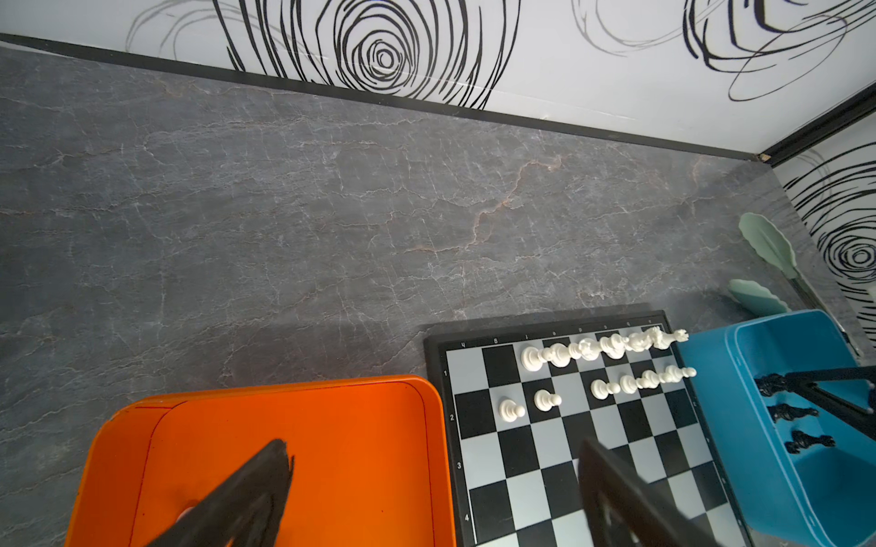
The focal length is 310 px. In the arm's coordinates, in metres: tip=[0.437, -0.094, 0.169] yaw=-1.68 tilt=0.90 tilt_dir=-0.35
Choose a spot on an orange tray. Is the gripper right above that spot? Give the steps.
Orange tray: pixel (360, 431)
Where the gripper would land: (374, 434)
Gap right in the image ~ -0.010 m
Gap up in the image ~ 0.002 m
Image right, in the arm's axes = (cos(yaw), sin(yaw)) = (cos(-1.68), sin(-1.68)) = (-0.109, -0.994)
Image up, in the arm's axes = (-sin(yaw), cos(yaw)) = (0.994, -0.109)
Move = gap right * image right + gap up * image up = -0.010 * (-0.109, -0.994) + 0.002 * (0.994, -0.109) = (0.003, 0.010) m
New position = tip + move = (0.437, -0.094) + (0.003, 0.010) = (0.440, -0.084) m
Distance to move = sqrt(0.003**2 + 0.010**2) = 0.010 m
Lined up (within 0.02 m)? 0.010 < 0.02, so yes
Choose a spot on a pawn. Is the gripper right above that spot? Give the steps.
Pawn: pixel (549, 399)
Where the gripper would land: (374, 434)
Gap right in the image ~ 0.140 m
Gap up in the image ~ 0.021 m
Image right, in the arm's axes = (cos(yaw), sin(yaw)) = (cos(-1.68), sin(-1.68)) = (-0.109, -0.994)
Image up, in the arm's axes = (-sin(yaw), cos(yaw)) = (0.994, -0.109)
Move = gap right * image right + gap up * image up = 0.140 * (-0.109, -0.994) + 0.021 * (0.994, -0.109) = (0.006, -0.141) m
New position = tip + move = (0.437, -0.094) + (0.006, -0.141) = (0.443, -0.235) m
Distance to move = sqrt(0.006**2 + (-0.141)**2) = 0.141 m
Lined up (within 0.02 m)? 0.141 >= 0.02, so no
